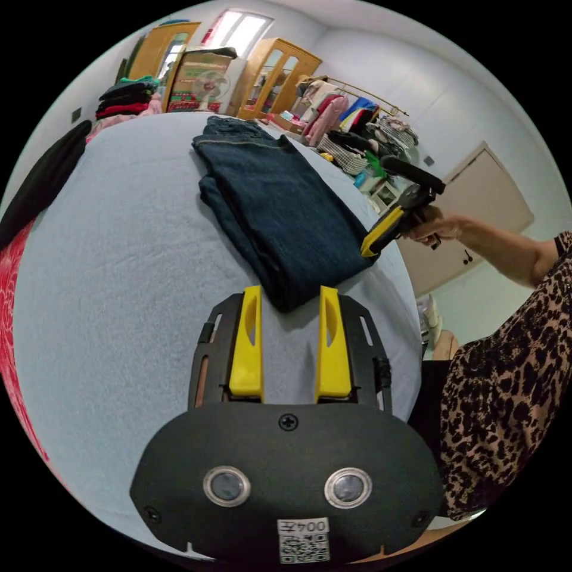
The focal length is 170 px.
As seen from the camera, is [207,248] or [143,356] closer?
[143,356]

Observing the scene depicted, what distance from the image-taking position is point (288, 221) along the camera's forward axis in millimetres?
263

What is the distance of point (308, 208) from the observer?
1.001 feet

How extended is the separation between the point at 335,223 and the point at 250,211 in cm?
18.8

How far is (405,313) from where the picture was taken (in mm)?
357

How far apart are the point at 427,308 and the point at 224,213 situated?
1.769m

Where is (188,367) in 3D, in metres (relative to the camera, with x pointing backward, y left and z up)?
(-0.136, 0.096, -0.072)

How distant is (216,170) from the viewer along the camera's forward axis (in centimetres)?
21.9

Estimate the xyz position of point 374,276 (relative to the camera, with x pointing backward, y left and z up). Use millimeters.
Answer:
(-348, -192, 36)

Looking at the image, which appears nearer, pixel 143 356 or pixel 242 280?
pixel 143 356

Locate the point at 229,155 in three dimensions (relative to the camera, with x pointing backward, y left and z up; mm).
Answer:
(-257, 118, 269)

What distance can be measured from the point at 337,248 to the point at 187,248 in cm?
23.8

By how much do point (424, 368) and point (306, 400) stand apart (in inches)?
14.75

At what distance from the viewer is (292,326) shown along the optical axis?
0.207m

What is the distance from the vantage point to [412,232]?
0.824 ft

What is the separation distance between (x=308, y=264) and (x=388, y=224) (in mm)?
180

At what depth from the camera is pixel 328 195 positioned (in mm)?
354

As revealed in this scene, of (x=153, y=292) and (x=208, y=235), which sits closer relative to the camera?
(x=153, y=292)

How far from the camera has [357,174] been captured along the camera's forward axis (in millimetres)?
1374

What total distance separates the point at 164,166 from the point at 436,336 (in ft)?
6.854

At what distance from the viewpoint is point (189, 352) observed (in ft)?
0.469

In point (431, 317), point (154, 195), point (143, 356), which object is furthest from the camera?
point (431, 317)

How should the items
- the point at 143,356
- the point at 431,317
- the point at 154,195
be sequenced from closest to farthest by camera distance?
the point at 143,356 → the point at 154,195 → the point at 431,317
